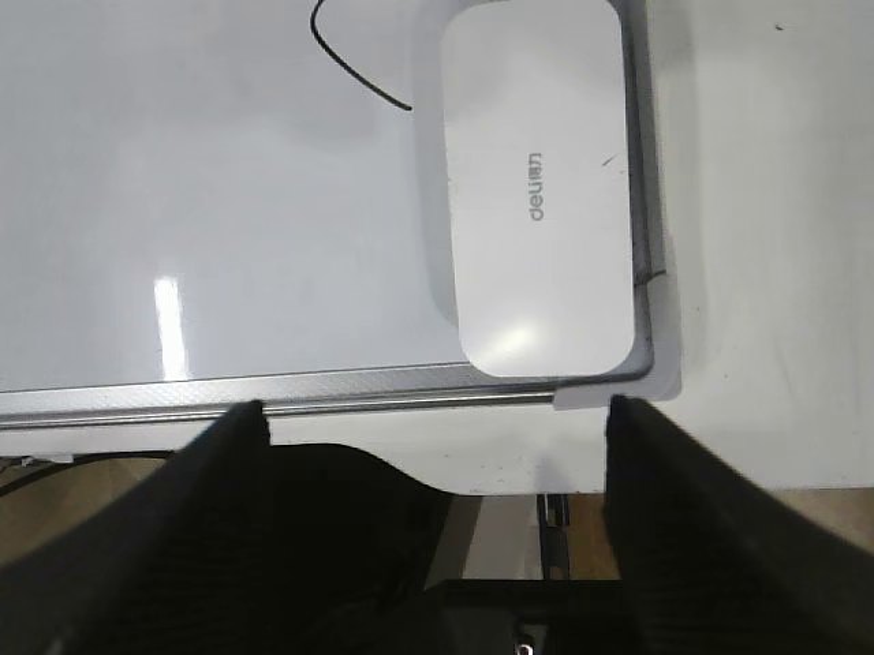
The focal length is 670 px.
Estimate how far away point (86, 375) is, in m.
0.306
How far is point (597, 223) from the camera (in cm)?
22.6
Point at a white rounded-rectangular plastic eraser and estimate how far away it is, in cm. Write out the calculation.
Location: (533, 67)
Edge pixels: (450, 192), (627, 184)
Apparent span = sqrt((627 - 450)**2 + (192 - 184)**2) = 177 px
Physical span ~ 6.0 cm
Distance from the camera = focal length * physical span / apparent span = 670 * 6.0 / 177 = 22.7 cm
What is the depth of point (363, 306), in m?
0.279
